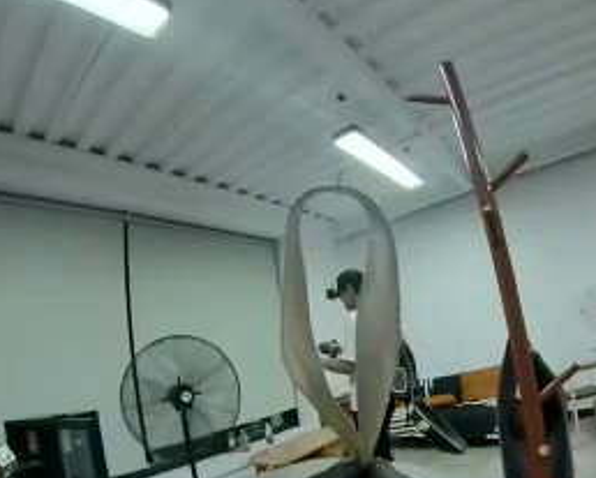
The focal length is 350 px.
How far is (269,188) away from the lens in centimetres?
568.1

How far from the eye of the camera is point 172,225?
5176 millimetres

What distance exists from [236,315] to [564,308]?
17.389ft

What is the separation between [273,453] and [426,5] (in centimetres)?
489.0

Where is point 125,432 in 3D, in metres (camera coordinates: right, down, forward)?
(-2.192, 2.289, 3.781)

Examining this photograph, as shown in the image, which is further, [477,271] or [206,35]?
[477,271]

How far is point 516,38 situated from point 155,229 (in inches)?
197.34

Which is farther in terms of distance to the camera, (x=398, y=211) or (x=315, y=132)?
(x=398, y=211)

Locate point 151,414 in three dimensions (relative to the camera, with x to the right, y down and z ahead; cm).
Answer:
(-153.0, 171.2, 320.3)

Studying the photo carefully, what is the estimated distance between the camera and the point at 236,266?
5.790 m

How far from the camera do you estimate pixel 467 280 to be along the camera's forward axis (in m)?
5.719

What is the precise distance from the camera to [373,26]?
2.894 meters

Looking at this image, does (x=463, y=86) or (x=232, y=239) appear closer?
(x=463, y=86)

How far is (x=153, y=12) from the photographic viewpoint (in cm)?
201.8

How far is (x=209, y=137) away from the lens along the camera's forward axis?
4.243 m

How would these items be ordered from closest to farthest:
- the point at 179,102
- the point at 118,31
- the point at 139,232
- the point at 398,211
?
the point at 118,31 → the point at 179,102 → the point at 139,232 → the point at 398,211

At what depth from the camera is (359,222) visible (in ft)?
23.872

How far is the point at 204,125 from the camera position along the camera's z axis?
4.049 meters

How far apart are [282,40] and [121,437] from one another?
15.269 feet

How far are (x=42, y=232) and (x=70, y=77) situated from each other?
189.2cm

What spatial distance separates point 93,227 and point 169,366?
222.0cm

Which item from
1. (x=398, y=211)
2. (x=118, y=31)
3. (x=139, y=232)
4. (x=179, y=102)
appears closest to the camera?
(x=118, y=31)

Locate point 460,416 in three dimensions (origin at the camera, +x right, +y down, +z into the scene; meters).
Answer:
(2.460, 2.726, 4.545)
